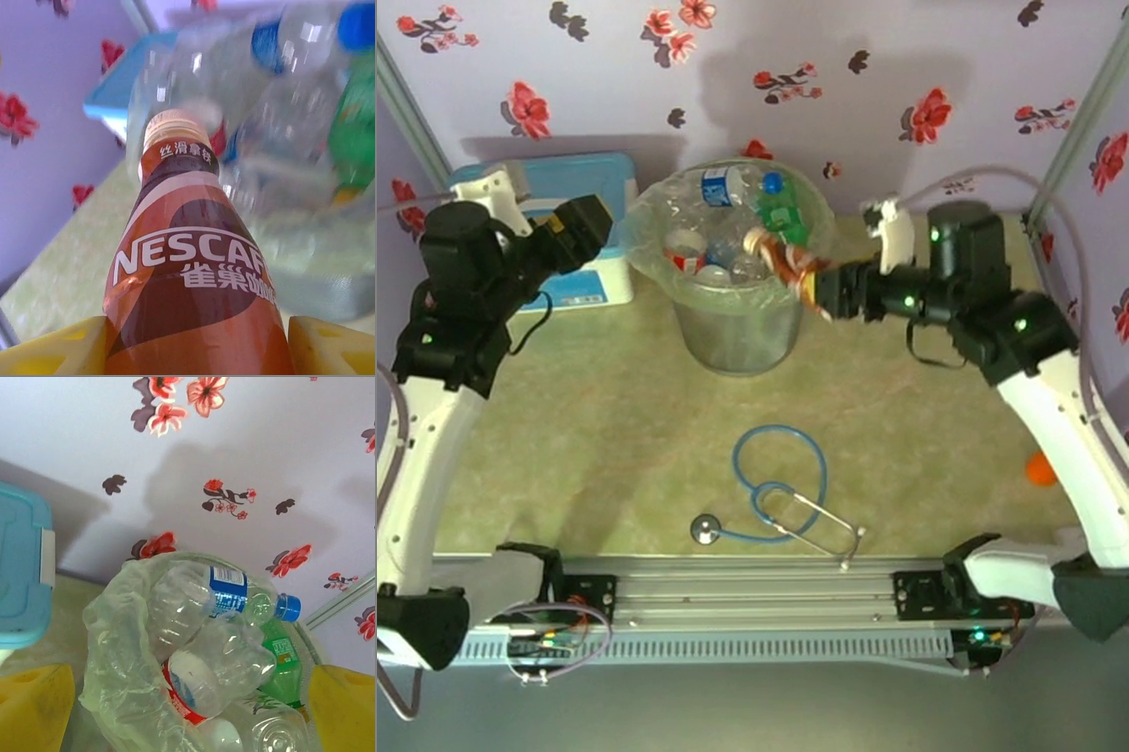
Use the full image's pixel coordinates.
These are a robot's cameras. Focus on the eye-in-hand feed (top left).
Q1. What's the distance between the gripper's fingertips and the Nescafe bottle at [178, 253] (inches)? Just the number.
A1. 1.0

